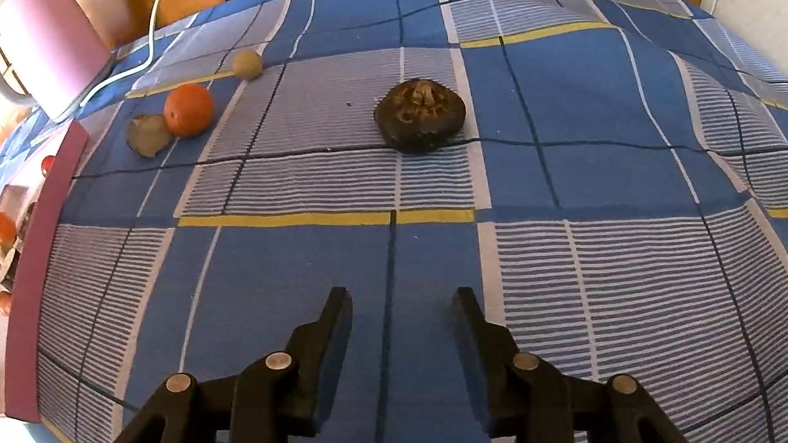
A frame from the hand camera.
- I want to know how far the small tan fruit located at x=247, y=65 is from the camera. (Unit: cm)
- 23.8 centimeters
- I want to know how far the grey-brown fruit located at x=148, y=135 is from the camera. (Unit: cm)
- 19.7 centimeters
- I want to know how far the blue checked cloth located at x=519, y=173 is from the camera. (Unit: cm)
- 16.4 centimeters
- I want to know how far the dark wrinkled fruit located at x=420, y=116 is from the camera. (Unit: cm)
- 16.5 centimeters
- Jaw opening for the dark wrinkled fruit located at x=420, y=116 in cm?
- 4.7 centimeters
